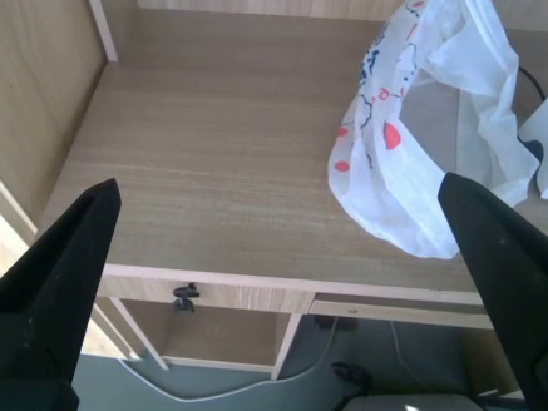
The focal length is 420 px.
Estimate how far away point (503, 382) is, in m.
0.897
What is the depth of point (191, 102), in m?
0.558
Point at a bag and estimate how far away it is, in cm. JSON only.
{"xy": [433, 100], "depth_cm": 55.9}
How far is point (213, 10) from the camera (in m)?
0.672
